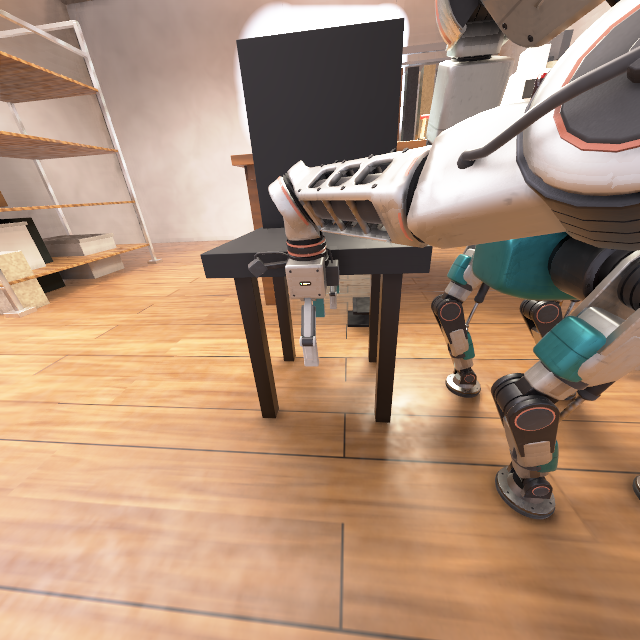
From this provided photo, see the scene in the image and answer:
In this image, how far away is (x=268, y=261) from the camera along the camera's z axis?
1.679ft

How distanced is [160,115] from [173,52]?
0.649 m

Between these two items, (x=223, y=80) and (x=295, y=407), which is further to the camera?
(x=223, y=80)

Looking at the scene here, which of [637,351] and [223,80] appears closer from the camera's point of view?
[637,351]

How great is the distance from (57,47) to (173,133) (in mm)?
1209

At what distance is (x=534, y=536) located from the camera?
0.476 m

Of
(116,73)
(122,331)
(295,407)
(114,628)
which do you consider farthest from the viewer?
(116,73)

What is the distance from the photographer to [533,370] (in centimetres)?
38.8

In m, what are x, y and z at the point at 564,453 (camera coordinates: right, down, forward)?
(0.568, 0.310, 0.614)

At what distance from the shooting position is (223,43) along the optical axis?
2.902 metres

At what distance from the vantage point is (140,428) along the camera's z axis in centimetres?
75.3

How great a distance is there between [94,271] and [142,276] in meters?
0.427

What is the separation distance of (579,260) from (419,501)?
0.508m

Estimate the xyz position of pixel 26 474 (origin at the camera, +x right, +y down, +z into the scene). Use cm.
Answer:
(-71.4, 37.6, 64.3)

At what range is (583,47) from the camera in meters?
0.119

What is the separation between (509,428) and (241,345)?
3.136 feet

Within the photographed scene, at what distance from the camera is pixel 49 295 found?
6.339ft

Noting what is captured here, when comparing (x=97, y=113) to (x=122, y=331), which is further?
(x=97, y=113)

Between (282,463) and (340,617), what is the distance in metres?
0.282

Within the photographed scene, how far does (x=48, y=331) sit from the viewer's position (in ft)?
4.509

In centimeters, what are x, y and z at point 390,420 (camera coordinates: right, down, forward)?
(19.4, 27.7, 72.9)

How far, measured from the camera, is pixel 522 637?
0.372 m

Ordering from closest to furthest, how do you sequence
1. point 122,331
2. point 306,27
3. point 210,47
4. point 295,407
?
1. point 295,407
2. point 122,331
3. point 306,27
4. point 210,47
